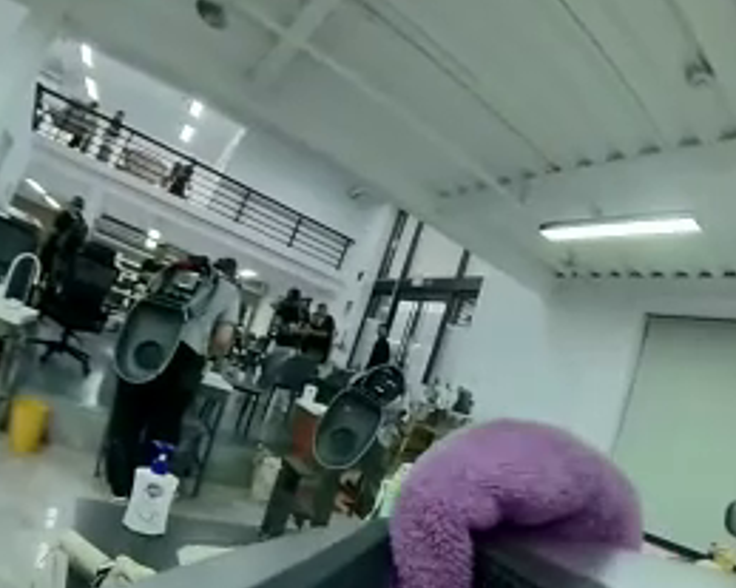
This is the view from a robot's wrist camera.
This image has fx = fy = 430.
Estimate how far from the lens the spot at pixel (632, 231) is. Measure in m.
Roughly 2.4 meters.

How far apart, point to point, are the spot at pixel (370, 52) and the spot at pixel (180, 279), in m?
Roughly 1.7 meters.

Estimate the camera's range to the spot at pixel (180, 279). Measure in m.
Roughly 2.2 meters.

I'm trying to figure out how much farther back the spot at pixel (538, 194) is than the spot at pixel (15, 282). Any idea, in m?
Roughly 0.6 meters.

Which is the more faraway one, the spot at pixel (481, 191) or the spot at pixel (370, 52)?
The spot at pixel (481, 191).

